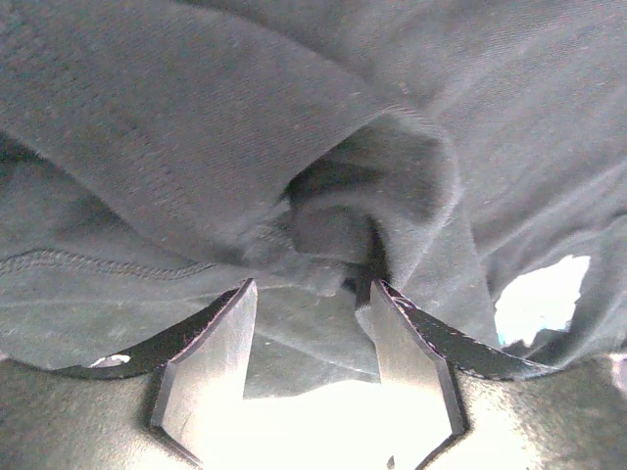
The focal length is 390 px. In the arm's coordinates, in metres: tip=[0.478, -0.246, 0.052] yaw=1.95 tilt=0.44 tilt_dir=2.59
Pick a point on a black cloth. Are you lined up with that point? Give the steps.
Black cloth: pixel (314, 149)
Where the gripper would land: (297, 260)
Offset right in the image ≈ -0.001 m
Offset up in the image ≈ 0.060 m
Image right, in the arm's axes = (cos(yaw), sin(yaw)) = (cos(1.95), sin(1.95)) = (-0.370, 0.929)
Image up, in the arm's axes = (-sin(yaw), cos(yaw)) = (-0.929, -0.370)
Move = offset right × image right + offset up × image up = -0.001 × (-0.370, 0.929) + 0.060 × (-0.929, -0.370) = (-0.055, -0.023) m
Target = tip + move = (0.478, -0.246) + (-0.055, -0.023) = (0.423, -0.269) m
Distance to move = √((-0.055)² + (-0.023)²) = 0.060 m
Lined up (within 0.02 m)? 0.060 ≥ 0.02, so no
